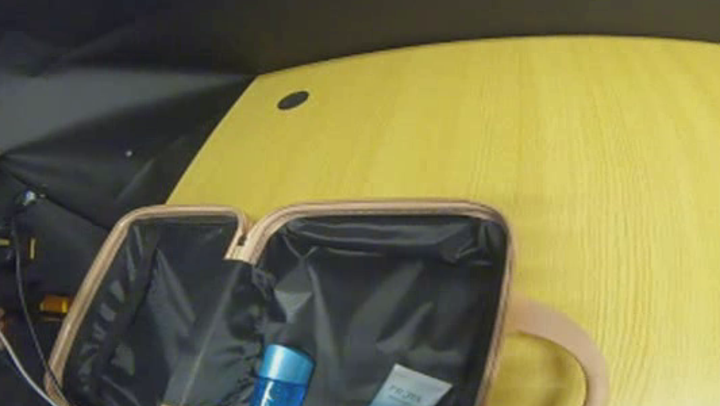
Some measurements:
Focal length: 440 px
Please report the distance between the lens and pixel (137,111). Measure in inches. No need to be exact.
27 inches

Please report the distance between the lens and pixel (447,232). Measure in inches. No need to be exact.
12 inches

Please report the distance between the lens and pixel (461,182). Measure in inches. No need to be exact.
16 inches

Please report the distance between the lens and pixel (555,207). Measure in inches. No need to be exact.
13 inches

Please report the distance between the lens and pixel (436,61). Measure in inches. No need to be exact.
22 inches

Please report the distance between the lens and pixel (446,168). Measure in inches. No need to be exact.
16 inches

